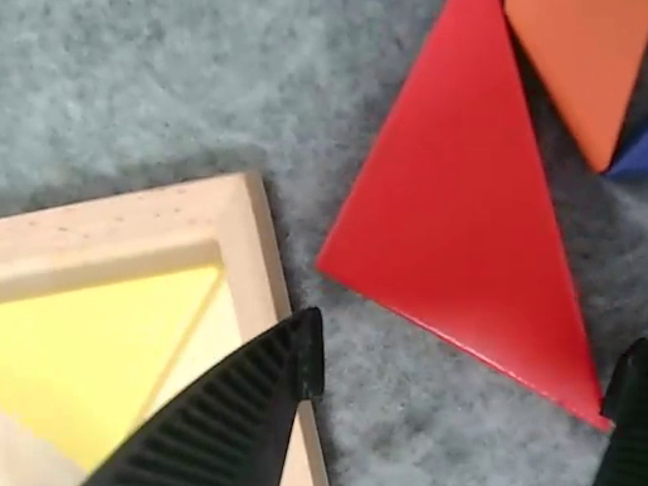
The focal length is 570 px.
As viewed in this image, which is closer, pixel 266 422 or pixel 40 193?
pixel 266 422

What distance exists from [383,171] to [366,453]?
2.81 inches

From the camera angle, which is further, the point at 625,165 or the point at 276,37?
the point at 276,37

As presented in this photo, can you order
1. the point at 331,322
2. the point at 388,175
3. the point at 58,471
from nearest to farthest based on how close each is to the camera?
the point at 388,175 < the point at 331,322 < the point at 58,471

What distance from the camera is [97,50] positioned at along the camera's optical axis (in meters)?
0.137

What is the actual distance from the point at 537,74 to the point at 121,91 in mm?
94

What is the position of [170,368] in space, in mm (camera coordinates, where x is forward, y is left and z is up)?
(147, 38, -32)

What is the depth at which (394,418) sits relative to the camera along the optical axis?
0.136 m

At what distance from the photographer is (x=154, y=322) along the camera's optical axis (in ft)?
0.476

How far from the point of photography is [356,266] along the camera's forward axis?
120 mm

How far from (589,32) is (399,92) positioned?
0.037 m

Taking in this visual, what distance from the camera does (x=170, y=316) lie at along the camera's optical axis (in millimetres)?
143

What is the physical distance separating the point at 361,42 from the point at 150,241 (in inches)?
2.69

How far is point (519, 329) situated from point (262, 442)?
0.180 ft

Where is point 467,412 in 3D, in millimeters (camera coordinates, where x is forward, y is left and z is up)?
(129, -33, -39)

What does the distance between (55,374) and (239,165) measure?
0.079m

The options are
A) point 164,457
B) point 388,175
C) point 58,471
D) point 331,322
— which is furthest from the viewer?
point 58,471

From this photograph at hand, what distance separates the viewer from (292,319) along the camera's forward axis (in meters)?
0.119

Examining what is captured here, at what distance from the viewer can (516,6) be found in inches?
3.98

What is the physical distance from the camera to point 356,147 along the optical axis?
0.403ft

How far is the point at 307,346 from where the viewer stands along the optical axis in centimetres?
11.5

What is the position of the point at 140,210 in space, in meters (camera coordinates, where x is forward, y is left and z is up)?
(0.135, 0.042, 0.007)

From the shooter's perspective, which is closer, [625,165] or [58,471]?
[625,165]
